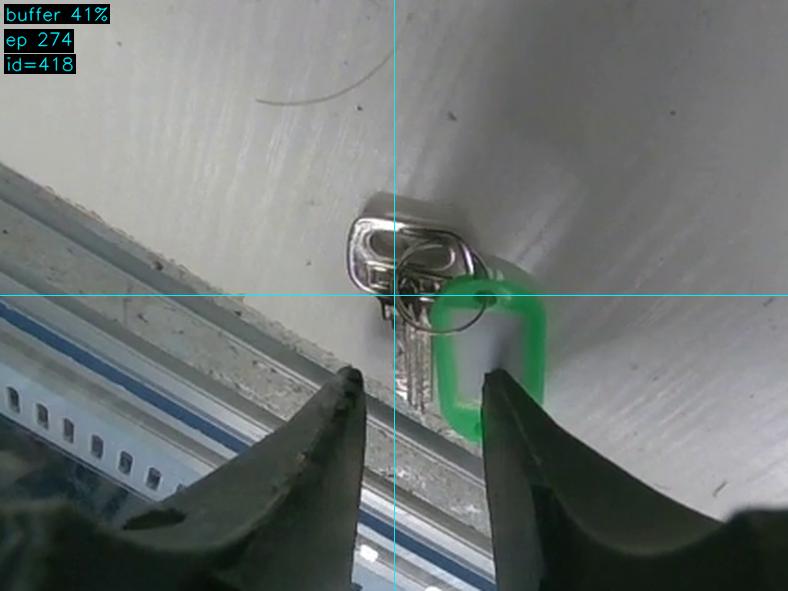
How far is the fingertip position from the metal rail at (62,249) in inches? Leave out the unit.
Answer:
3.9
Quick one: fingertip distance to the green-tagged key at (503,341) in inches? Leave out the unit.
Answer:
0.8
